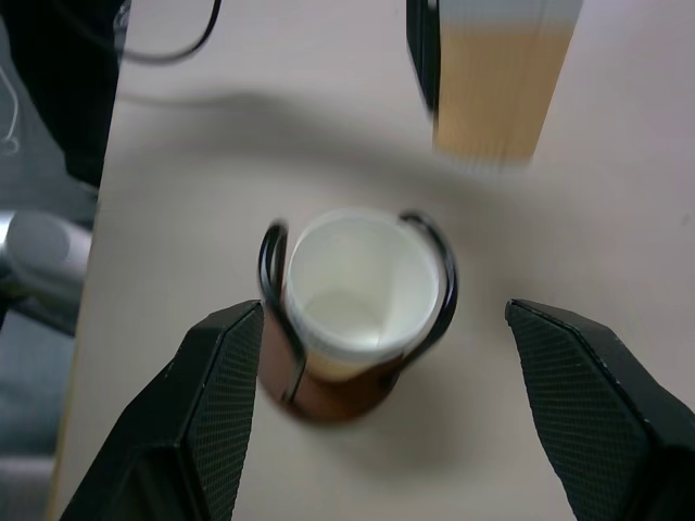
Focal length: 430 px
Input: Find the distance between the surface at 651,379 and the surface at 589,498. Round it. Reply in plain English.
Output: The segment joining the surface at 651,379 and the surface at 589,498 has a length of 2 cm.
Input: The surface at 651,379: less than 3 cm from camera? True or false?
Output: false
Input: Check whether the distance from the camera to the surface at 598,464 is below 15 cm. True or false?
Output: true
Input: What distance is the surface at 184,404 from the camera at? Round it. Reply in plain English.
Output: The distance from the camera to the surface at 184,404 comes out to 6 cm.
